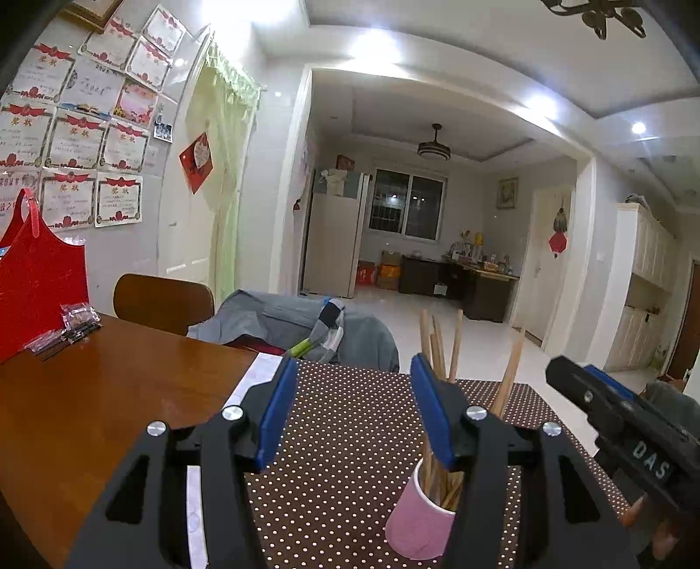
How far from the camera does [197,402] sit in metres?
0.35

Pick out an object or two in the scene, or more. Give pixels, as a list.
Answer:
- pink cup (418, 521)
- chopsticks (455, 346)

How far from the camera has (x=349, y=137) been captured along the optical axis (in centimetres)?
393.3

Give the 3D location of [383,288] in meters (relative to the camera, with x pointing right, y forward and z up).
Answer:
(0.504, 4.402, 0.056)

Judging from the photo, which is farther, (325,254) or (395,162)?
(395,162)

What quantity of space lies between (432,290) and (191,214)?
374.4 cm

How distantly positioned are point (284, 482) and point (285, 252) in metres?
2.33

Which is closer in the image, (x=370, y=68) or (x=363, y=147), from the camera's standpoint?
(x=370, y=68)

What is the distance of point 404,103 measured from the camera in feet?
8.62

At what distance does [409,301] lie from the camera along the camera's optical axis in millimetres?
3889

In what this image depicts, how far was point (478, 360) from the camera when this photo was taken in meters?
2.23

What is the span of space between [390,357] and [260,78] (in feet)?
7.94

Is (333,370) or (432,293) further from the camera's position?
(432,293)

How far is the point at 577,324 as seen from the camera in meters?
2.18

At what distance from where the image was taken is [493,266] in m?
3.39

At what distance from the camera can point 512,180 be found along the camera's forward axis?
3.46 metres

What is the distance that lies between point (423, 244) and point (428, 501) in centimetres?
461.0

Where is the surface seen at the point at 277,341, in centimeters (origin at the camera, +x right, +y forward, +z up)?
(-18.8, 64.7, -12.4)
